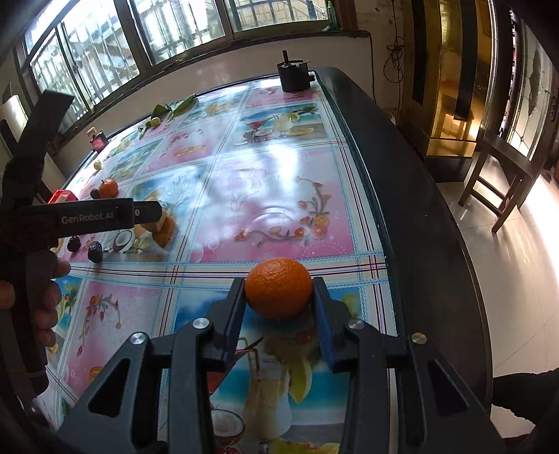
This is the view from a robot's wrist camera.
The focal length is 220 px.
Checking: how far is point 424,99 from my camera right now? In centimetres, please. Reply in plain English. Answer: From the viewpoint of this photo, point 424,99 is 78.3 cm away.
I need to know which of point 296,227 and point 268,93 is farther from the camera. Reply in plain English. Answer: From the camera's viewpoint, the farther of point 296,227 and point 268,93 is point 268,93.
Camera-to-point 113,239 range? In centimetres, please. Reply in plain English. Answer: In camera coordinates, point 113,239 has a depth of 19.6 cm.
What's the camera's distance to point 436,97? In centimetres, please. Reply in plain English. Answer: The range from the camera to point 436,97 is 68.4 cm.
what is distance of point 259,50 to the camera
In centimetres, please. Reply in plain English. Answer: From the viewpoint of this photo, point 259,50 is 83.2 cm away.
